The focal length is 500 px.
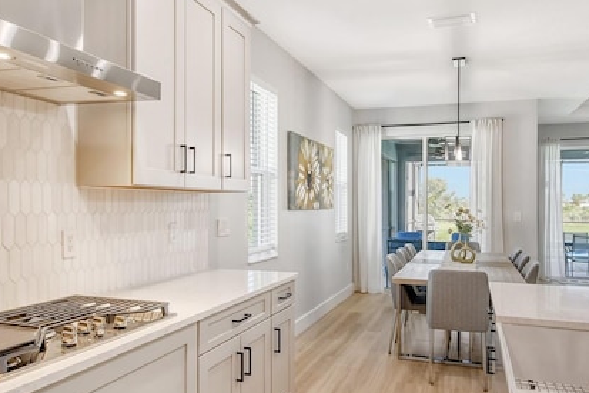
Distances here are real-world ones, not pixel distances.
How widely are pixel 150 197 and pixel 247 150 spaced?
0.69m

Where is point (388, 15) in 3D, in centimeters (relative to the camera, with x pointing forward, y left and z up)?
(365, -67, 129)

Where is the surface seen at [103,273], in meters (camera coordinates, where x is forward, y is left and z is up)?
(2.30, 0.88, -0.36)

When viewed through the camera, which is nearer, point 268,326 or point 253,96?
point 268,326

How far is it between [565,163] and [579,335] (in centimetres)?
812

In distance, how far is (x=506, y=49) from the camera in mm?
4494

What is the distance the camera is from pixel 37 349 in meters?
1.30

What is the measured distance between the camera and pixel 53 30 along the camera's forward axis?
176 cm

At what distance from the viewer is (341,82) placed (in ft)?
18.7

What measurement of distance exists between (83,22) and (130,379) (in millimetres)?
1428

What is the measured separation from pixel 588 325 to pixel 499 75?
4.39m

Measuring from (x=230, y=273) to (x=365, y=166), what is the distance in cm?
442

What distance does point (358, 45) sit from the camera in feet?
14.3

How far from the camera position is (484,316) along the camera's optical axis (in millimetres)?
3575

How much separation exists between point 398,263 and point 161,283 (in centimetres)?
255

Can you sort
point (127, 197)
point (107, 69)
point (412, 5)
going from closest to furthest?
point (107, 69)
point (127, 197)
point (412, 5)

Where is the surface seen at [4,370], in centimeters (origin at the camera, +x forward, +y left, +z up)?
(119, 70, -42)

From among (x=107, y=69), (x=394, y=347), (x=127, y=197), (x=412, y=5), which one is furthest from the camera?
(x=394, y=347)

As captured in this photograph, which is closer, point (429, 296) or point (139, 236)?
point (139, 236)

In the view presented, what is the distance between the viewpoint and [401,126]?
7.18m

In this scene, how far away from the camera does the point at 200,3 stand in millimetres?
2548

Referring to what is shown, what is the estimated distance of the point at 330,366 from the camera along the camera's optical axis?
12.9 ft
